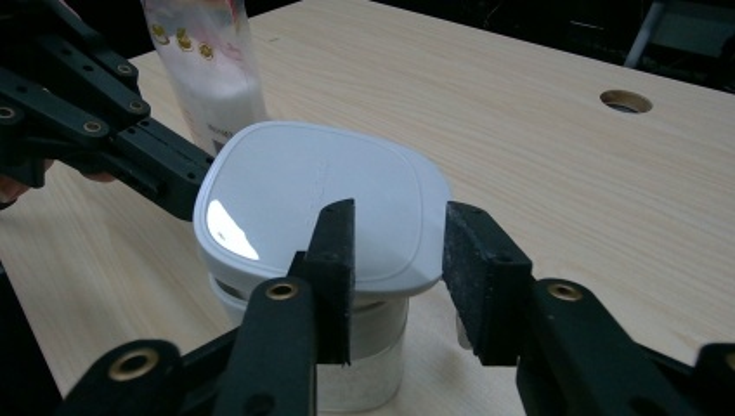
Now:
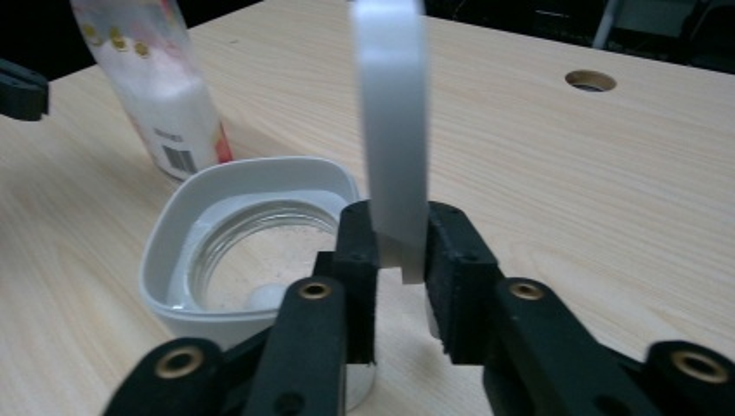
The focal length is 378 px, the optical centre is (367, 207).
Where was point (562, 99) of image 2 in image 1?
[596, 118]
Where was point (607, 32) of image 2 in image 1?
[642, 47]
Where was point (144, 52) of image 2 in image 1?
[209, 54]
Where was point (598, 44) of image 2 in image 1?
[632, 59]
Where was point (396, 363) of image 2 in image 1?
[423, 363]
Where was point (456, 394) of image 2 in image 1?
[480, 397]
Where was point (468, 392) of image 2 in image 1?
[492, 395]
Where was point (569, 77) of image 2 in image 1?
[604, 96]
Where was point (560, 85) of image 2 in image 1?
[595, 104]
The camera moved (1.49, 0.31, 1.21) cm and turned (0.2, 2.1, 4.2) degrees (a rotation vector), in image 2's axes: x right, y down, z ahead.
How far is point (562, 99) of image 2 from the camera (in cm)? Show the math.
In image 1: (596, 118)
Lens distortion: small
Without the rotation = (596, 118) rotated by (-0.2, -2.1, -4.2) degrees = (570, 106)
Disparity in x = 570 - 562 = 8 px, too small to triangulate
Depth ≈ 37.2 cm
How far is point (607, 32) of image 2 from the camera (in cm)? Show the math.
In image 1: (642, 47)
Lens distortion: small
Without the rotation = (642, 47) rotated by (-0.2, -2.1, -4.2) degrees = (609, 34)
Disparity in x = 609 - 607 = 2 px, too small to triangulate
Depth ≈ 136.3 cm
